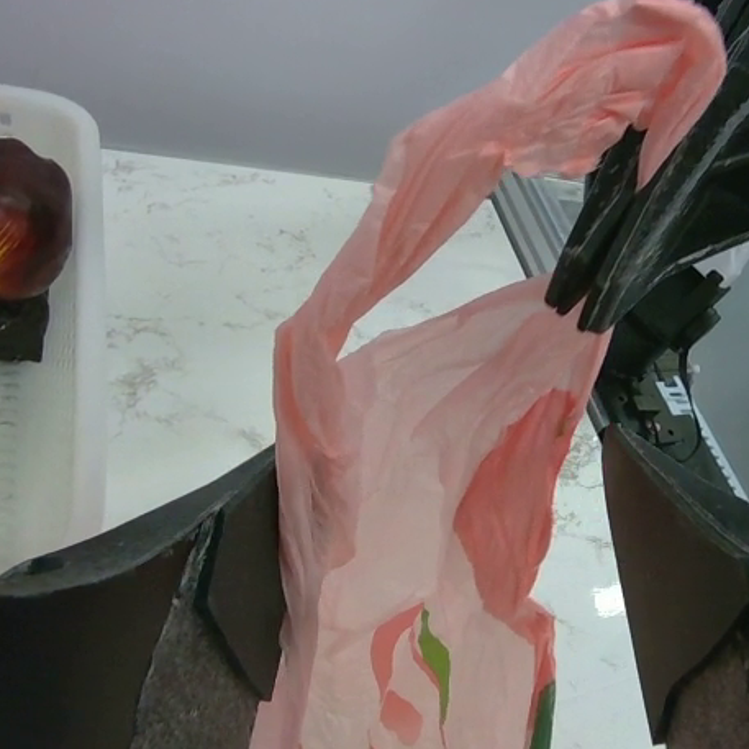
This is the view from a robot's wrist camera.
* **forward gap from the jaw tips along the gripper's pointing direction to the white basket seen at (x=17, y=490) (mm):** 96
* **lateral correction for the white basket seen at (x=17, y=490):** left
